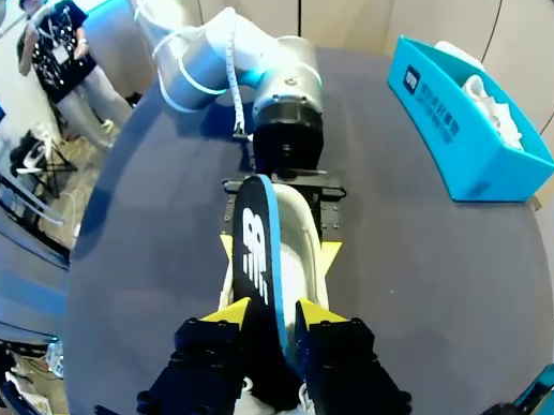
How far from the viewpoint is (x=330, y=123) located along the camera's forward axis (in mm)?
376

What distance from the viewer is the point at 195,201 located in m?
0.303

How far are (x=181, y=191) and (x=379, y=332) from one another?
32.4 centimetres

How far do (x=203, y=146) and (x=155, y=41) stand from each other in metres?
0.211

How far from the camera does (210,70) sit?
25.3 centimetres

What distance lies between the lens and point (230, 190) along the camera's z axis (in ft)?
0.791

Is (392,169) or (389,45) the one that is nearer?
(392,169)

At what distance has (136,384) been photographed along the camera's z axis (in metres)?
0.174

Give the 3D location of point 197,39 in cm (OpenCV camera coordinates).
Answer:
(-10.7, -23.2, 23.2)

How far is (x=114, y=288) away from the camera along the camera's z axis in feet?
0.781

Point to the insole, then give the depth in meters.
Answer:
[255,236], 0.126 meters

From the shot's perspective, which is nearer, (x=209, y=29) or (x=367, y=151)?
(x=209, y=29)

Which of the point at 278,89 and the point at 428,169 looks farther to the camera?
the point at 428,169

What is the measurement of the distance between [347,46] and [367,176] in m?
1.460

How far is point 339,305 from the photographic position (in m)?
0.228

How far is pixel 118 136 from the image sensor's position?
39.9 centimetres

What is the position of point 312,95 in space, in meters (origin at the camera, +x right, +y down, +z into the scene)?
(0.045, -0.143, 0.261)

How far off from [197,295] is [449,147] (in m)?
0.435
